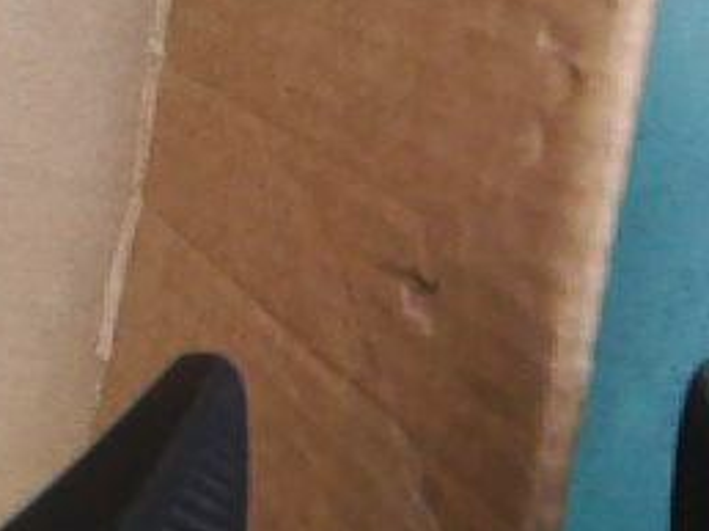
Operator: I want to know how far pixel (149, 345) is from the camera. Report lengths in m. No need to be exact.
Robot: 0.21 m.
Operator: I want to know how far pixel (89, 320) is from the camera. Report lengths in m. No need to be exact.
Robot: 0.23 m.
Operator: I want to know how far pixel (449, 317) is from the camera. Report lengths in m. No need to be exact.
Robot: 0.14 m.
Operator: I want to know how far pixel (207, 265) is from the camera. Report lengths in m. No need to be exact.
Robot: 0.19 m.
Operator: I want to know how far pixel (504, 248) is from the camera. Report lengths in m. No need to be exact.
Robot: 0.13 m.
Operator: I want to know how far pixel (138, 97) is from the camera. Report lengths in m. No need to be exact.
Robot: 0.22 m.
